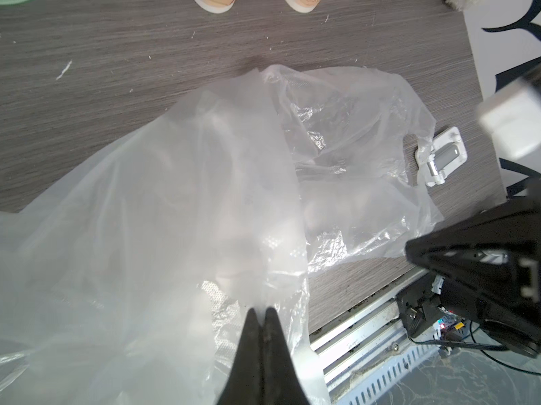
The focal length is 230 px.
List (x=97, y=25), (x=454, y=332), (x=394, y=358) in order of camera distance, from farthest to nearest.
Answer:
(x=454, y=332), (x=394, y=358), (x=97, y=25)

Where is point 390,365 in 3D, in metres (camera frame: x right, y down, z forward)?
(0.184, 0.236, 0.371)

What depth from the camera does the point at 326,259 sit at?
0.328 m

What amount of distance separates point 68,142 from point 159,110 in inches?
3.63

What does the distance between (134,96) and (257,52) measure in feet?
0.533

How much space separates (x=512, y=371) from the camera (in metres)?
0.484

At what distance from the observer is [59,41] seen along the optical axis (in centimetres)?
20.6

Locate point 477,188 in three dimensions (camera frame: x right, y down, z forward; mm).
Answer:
(402, -26, 465)

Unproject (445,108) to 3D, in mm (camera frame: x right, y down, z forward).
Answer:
(323, -165, 436)

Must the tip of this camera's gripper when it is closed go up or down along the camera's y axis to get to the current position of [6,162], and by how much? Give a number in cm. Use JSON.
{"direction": "up", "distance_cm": 8.1}

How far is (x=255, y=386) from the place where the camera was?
0.204 feet

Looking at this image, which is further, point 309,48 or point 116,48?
point 309,48

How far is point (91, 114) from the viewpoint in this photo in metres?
0.217

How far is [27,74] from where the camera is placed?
19.6 cm

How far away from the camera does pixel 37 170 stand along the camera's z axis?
20.0 centimetres

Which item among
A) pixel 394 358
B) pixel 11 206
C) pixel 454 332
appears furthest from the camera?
pixel 454 332

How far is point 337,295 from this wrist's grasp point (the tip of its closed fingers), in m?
0.271

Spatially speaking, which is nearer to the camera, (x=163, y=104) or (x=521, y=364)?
(x=163, y=104)

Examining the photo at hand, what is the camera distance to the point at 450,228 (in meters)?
0.177

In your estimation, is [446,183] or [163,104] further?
[446,183]

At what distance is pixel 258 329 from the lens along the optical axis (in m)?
0.082

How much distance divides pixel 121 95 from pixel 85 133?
5.2 cm

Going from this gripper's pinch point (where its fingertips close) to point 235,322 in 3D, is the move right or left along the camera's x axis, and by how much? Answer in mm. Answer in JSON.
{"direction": "left", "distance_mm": 38}

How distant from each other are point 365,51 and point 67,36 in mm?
394

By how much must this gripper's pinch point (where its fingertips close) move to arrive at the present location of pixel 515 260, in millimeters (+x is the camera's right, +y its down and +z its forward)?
(156, -14, 54)

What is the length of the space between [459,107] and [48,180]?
0.642m

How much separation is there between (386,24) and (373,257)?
364mm
